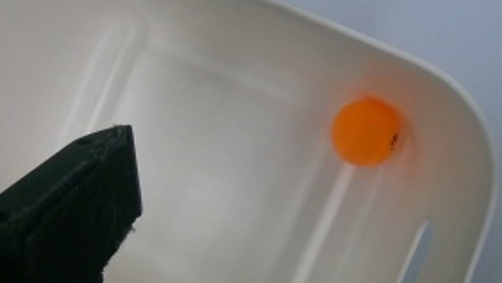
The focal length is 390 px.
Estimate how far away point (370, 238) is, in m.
0.263
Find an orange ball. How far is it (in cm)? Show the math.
Position in the image: (368, 133)
Endpoints: (349, 161), (379, 101)
Span in pixels = sqrt((379 - 349)^2 + (161 - 101)^2) = 67 px
Actual span: about 4.5 cm
Distance from the camera = focal length * actual span / span in pixels = 390 * 4.5 / 67 = 26.2 cm
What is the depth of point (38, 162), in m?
0.294
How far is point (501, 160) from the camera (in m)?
0.253
